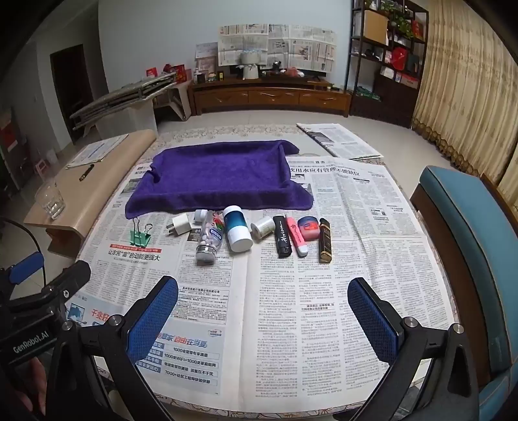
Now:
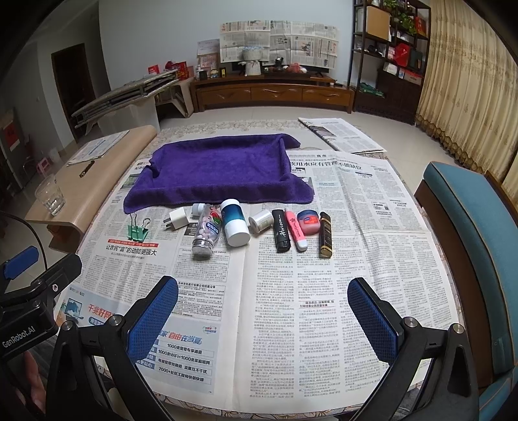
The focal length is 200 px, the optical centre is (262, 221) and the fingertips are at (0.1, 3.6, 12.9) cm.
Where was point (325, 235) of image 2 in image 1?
[325, 240]
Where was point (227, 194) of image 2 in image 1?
[228, 200]
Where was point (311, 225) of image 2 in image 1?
[311, 231]
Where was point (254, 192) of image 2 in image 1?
[255, 199]
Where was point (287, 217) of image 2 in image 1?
[288, 223]
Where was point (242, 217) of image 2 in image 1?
[244, 224]
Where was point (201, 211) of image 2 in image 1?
[204, 217]
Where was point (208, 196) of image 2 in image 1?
[210, 202]
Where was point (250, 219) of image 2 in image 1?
[252, 225]
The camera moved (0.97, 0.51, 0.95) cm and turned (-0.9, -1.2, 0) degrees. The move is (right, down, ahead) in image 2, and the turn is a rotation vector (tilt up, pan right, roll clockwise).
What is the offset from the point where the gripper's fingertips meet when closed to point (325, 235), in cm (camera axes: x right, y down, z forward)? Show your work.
Same point in image 1: (325, 240)
Lens distortion: small
Without the rotation = (325, 240) rotated by (0.9, 1.2, 0) degrees = (330, 237)
Disparity in x = 330 − 325 = 5 px, too small to triangulate
Depth ≈ 30.2 cm
Right of the camera ≈ 9.8 cm
Down from the camera ≈ 2.2 cm
From the fingertips = (right, down, depth) − fingertips = (9.8, 2.2, 30.2) − (0.1, 3.6, 12.9) = (9.7, -1.4, 17.3) cm
Between the fingers? no
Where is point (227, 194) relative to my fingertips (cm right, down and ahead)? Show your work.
Same point in image 1: (228, 200)
Lens distortion: small
Without the rotation = (228, 200) rotated by (0.9, 1.2, 0) degrees = (232, 197)
Disparity in x = 232 − 227 = 5 px, too small to triangulate
Depth ≈ 35.9 cm
Right of the camera ≈ -6.5 cm
Down from the camera ≈ -4.9 cm
From the fingertips = (right, down, depth) − fingertips = (-6.5, -4.9, 35.9) − (0.1, 3.6, 12.9) = (-6.6, -8.5, 23.0) cm
Between the fingers? no
